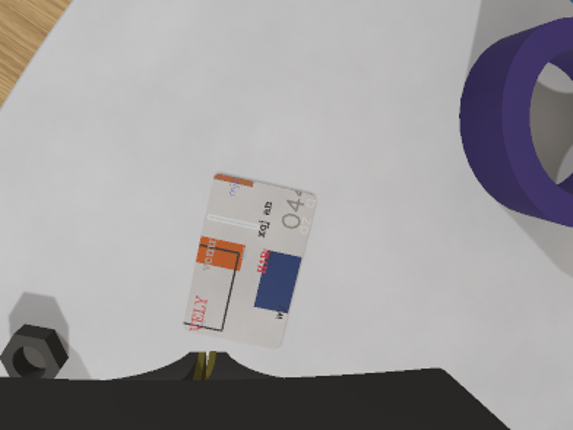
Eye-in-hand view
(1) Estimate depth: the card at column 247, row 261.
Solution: 268 mm
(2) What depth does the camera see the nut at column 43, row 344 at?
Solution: 246 mm
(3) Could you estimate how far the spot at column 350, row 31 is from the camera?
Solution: 258 mm
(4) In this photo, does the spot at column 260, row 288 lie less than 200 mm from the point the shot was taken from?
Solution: nope
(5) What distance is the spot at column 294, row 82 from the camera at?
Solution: 259 mm
